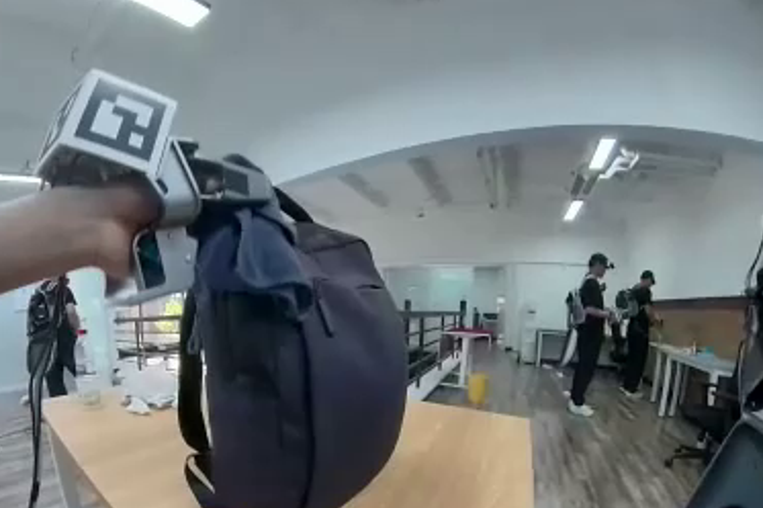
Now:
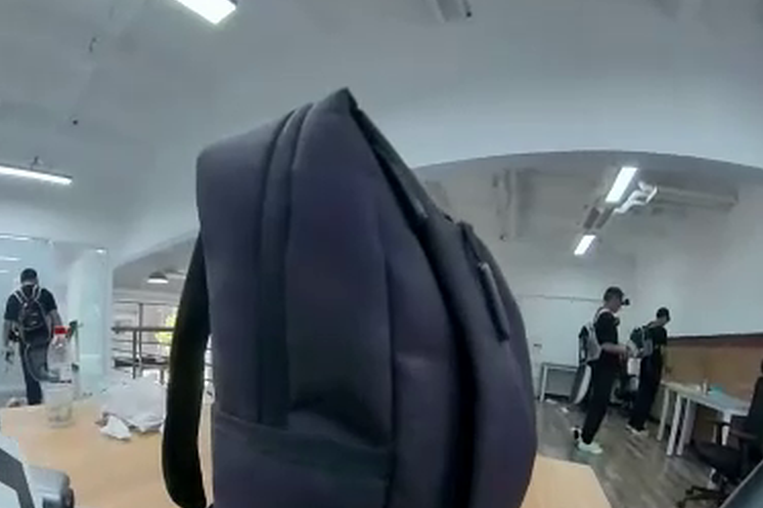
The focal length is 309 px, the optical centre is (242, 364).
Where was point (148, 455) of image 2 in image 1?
[165, 428]
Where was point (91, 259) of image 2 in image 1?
hidden
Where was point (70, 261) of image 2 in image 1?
hidden
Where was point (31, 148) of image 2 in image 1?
[20, 154]
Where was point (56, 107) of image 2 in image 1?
[41, 113]
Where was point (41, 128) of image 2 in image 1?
[29, 133]
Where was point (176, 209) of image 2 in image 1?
hidden
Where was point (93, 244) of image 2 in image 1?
hidden
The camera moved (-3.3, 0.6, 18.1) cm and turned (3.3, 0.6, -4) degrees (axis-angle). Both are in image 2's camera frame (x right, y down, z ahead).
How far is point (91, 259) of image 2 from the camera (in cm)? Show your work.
Match in image 1: hidden, so can't triangulate
Estimated depth ≈ 493.8 cm
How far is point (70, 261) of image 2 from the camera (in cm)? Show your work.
Match in image 1: hidden, so can't triangulate
Estimated depth ≈ 472.2 cm
